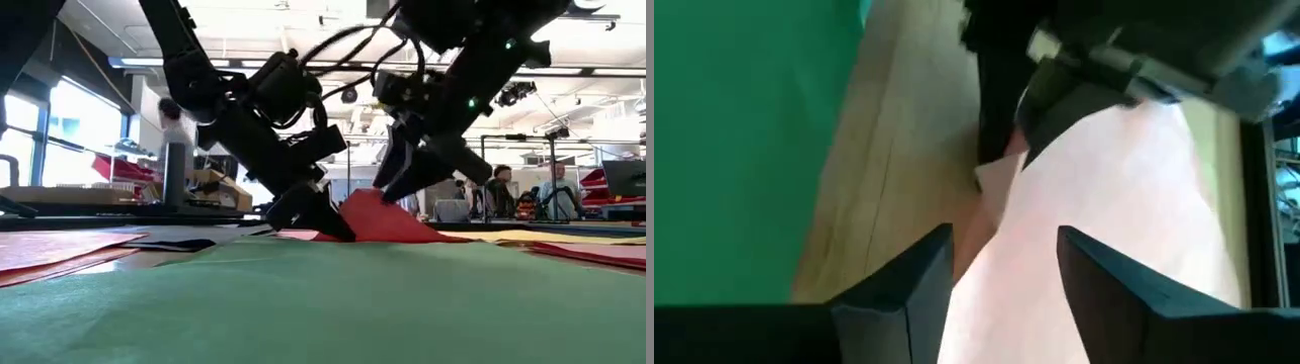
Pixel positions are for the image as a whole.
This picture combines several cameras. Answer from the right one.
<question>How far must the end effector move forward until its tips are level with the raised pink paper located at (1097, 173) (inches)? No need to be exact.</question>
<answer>5in</answer>
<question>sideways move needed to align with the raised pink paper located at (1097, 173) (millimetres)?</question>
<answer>72mm to the right</answer>
